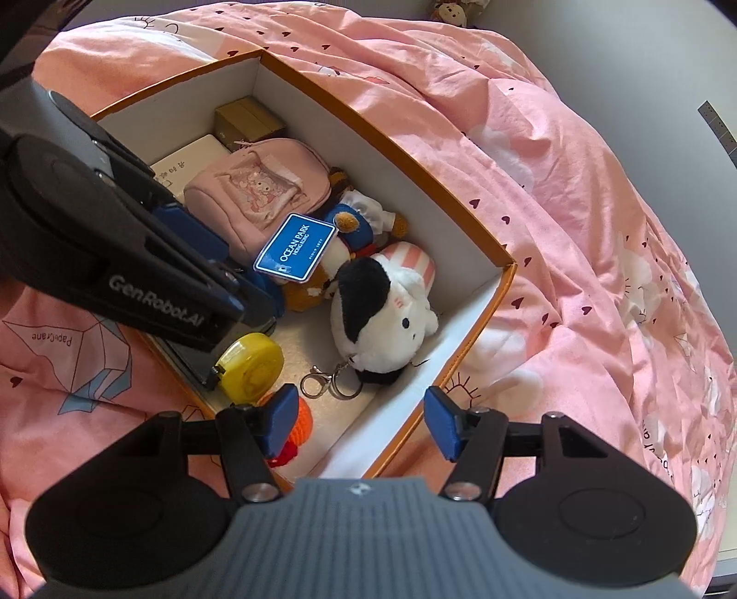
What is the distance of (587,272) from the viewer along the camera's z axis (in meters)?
0.387

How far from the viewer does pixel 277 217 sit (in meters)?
0.263

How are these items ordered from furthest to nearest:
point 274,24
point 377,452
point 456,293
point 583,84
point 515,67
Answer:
point 583,84 > point 515,67 > point 274,24 > point 456,293 > point 377,452

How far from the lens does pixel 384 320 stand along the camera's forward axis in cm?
24.0

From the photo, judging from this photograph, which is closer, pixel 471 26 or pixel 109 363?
pixel 109 363

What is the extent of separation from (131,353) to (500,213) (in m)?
0.384

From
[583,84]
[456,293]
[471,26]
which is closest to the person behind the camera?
[456,293]

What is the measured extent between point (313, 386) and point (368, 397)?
4.8 cm

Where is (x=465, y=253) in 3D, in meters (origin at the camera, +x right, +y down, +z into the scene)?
(0.082, -0.047, 0.273)

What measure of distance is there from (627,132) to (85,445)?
1.857 metres

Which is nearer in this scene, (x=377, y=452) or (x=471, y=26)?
(x=377, y=452)

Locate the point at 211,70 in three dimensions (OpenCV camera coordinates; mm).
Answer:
(-134, -208, 223)

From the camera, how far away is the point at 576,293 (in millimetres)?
377

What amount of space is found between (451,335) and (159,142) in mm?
300

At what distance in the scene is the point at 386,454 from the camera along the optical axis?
0.161m

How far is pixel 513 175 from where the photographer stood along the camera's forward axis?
1.583ft

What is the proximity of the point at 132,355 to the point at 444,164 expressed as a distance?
366mm

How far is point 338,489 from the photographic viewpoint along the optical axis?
57 mm

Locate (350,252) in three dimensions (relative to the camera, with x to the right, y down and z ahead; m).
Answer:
(-0.012, -0.046, 0.275)

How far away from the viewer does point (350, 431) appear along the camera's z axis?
0.857ft

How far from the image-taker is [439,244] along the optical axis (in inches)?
11.25

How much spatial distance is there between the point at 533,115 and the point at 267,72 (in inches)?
16.93

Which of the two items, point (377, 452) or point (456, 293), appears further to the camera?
point (456, 293)
